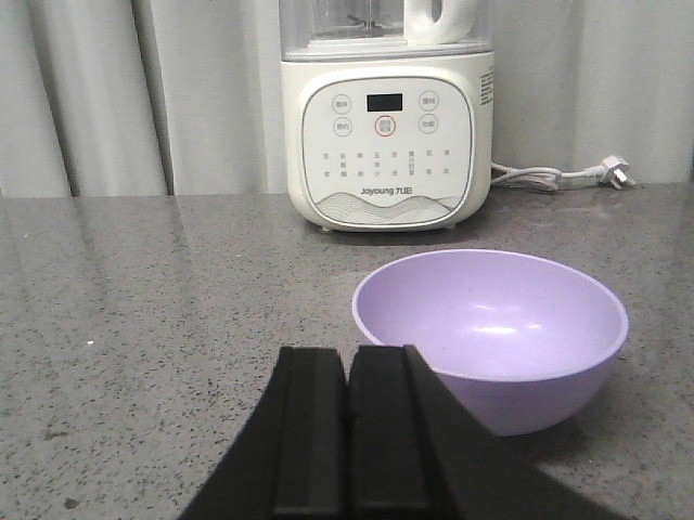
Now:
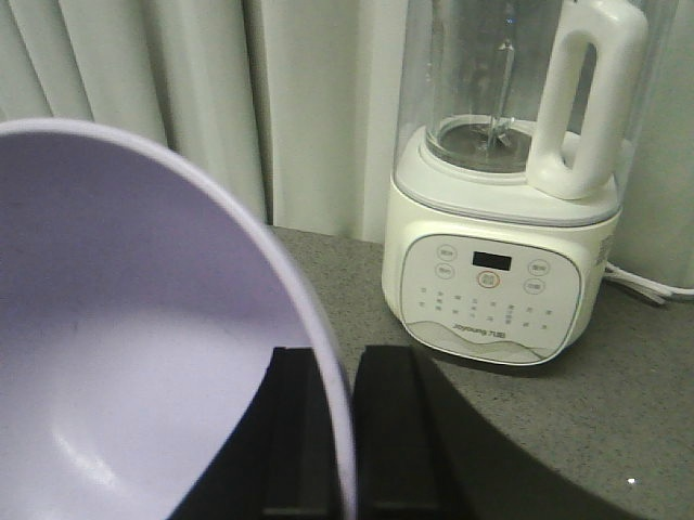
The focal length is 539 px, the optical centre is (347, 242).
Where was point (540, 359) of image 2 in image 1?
[449, 211]
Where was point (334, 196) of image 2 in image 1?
[234, 147]
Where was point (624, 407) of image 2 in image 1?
[536, 247]
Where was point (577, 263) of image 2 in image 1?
[462, 89]
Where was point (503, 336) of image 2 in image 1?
[410, 191]
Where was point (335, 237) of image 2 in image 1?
[241, 194]
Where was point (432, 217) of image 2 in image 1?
[322, 71]
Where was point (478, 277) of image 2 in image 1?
[376, 126]
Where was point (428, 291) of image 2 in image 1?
[331, 156]
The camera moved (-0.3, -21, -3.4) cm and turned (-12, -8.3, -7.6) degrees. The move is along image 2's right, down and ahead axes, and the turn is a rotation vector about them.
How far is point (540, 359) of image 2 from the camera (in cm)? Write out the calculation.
Same point in image 1: (449, 211)
Lens distortion: small
Corrected for the turn = (449, 211) rotated by (12, 8.3, 7.6) degrees = (549, 112)
Disparity in y = 112 - 359 = -247 px
Pixels from centre = 112 - 242 = -130 px
Depth = (focal length × move down - pixels from centre × move ahead) / disparity = (539 × (-21) - (-130) × (-3.4)) / (-247) = (-11319 - 442) / (-247) = -11761 / (-247) = 47.6 cm
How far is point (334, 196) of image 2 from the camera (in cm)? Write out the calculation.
Same point in image 1: (234, 147)
Lens distortion: small
Corrected for the turn = (234, 147) rotated by (12, 8.3, 7.6) degrees = (331, 18)
Disparity in y = 18 - 196 = -178 px
Pixels from centre = 18 - 242 = -224 px
Depth = (focal length × move down - pixels from centre × move ahead) / disparity = (539 × (-21) - (-224) × (-3.4)) / (-178) = (-11319 - 761.6) / (-178) = -12080.6 / (-178) = 67.9 cm
